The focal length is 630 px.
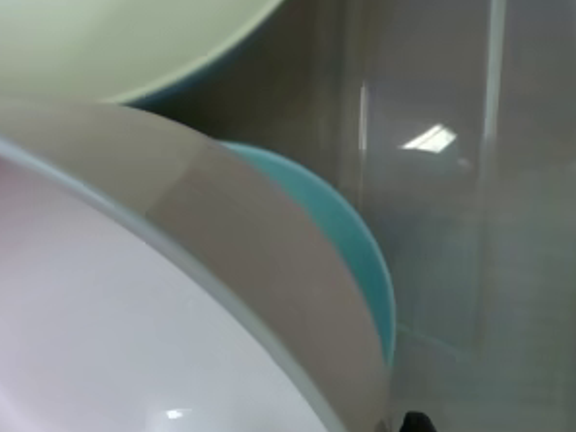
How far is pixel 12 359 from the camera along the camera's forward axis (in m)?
0.135

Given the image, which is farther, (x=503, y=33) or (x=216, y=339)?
(x=503, y=33)

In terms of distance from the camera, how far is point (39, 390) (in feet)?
0.447

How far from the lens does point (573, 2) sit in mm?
274

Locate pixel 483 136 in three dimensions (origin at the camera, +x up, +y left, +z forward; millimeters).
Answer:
(35, -87, 271)

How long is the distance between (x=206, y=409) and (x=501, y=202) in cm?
18.9

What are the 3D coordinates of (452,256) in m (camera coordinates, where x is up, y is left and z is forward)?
(-0.018, -0.073, 0.273)

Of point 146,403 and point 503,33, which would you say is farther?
point 503,33

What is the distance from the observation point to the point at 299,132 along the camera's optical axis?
0.843 ft

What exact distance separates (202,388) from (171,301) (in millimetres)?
19

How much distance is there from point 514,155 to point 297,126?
100 mm

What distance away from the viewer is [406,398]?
27.4 cm

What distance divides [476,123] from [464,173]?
0.023 meters

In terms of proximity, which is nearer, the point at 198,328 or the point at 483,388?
the point at 198,328

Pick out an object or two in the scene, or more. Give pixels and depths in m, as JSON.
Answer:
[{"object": "pale pink bowl", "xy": [28, 376], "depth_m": 0.136}]

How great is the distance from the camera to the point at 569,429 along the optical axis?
0.290 metres

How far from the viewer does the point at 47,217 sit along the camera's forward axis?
0.124 metres

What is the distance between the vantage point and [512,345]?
11.06 inches
